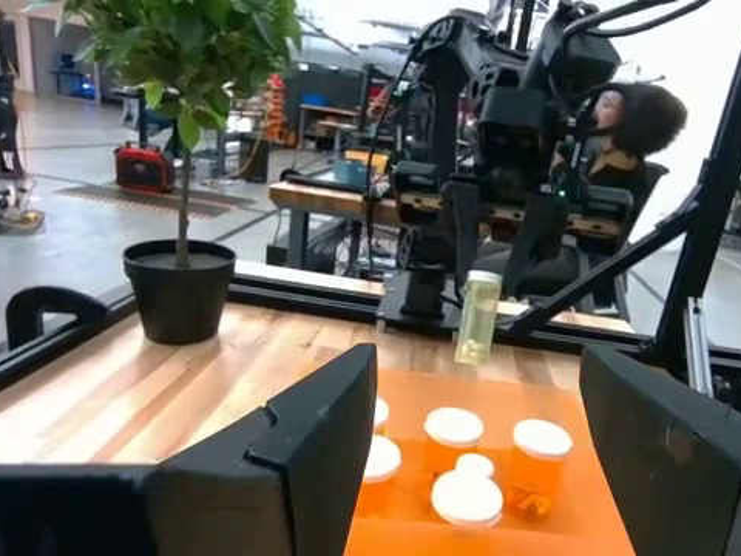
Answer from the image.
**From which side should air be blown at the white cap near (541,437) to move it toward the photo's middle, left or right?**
right

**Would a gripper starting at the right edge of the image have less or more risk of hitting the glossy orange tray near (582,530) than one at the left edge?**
more

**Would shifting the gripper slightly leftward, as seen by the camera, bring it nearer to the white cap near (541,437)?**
no

